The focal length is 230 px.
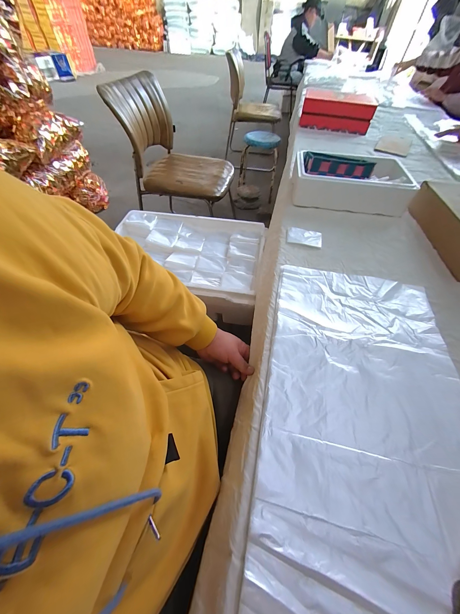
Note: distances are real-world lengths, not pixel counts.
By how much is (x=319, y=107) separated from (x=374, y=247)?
894mm

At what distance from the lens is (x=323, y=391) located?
356 mm

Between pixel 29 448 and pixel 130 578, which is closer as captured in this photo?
pixel 29 448

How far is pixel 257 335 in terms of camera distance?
0.471 meters

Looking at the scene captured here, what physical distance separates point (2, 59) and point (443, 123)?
202.8cm

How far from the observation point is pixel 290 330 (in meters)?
0.414

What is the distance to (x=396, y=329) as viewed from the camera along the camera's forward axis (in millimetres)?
422

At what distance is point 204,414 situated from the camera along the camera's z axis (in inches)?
13.28

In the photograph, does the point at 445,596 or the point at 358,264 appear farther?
the point at 358,264

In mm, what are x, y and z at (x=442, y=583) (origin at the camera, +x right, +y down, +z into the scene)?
(223, 290, 237)

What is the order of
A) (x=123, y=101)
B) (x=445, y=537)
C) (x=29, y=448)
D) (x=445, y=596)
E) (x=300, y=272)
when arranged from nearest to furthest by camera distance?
(x=29, y=448) → (x=445, y=596) → (x=445, y=537) → (x=300, y=272) → (x=123, y=101)

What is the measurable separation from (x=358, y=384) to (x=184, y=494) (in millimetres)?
296

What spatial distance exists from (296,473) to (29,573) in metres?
0.266

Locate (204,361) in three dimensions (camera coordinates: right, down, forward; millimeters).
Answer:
(-53, 115, 475)

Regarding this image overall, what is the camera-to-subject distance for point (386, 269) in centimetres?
52.1

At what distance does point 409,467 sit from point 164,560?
1.078ft

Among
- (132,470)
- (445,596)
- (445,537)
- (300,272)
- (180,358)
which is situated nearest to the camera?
(132,470)

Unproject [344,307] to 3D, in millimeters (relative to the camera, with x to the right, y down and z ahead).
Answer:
(231, 1, 453)

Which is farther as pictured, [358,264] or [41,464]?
[358,264]

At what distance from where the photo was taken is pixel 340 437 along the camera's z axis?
12.59 inches

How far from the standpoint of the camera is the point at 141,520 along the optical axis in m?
0.216

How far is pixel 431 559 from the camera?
247 mm

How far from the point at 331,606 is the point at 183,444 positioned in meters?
0.215
